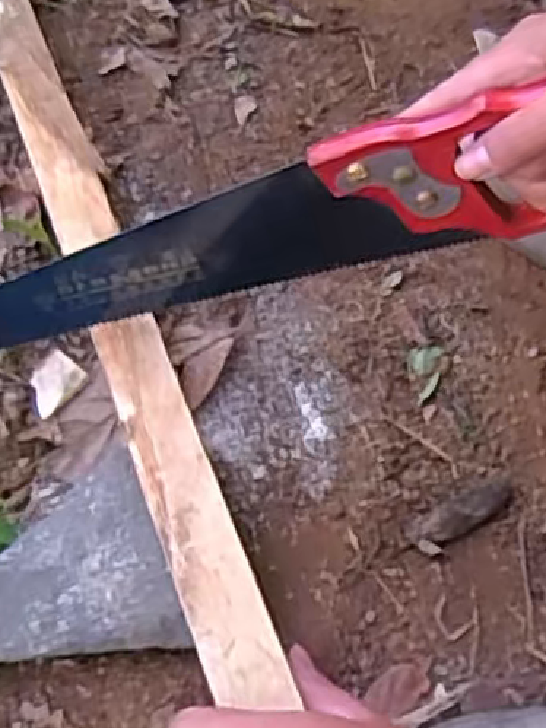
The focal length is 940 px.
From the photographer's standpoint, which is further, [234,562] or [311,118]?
[311,118]

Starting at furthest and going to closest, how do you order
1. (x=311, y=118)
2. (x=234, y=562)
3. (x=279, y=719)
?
(x=311, y=118) → (x=234, y=562) → (x=279, y=719)

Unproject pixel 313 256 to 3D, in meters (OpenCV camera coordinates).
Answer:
(0.022, -0.059, 0.507)

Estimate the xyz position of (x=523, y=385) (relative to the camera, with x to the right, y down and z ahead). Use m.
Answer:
(0.154, 0.012, 0.587)

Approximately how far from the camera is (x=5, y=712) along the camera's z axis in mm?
554

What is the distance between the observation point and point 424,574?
0.56m

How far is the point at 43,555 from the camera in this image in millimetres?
532

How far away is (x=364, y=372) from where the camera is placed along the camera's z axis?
0.60 metres

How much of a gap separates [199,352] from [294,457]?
91mm

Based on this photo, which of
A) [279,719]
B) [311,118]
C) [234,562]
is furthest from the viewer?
[311,118]

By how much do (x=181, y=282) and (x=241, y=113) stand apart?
225mm

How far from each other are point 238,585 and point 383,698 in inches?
4.50

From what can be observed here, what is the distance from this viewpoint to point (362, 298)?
622 mm

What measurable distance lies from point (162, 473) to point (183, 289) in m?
0.10

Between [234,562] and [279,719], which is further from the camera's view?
[234,562]

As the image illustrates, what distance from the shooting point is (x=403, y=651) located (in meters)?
0.55

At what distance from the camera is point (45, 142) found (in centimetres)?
62.2

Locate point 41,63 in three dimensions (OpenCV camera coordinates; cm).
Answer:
(-16.1, -20.9, 63.6)

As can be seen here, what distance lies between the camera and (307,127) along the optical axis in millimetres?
688

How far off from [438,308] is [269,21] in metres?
0.29

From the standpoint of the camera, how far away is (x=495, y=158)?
16.72 inches

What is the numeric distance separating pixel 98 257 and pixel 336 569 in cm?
22.0
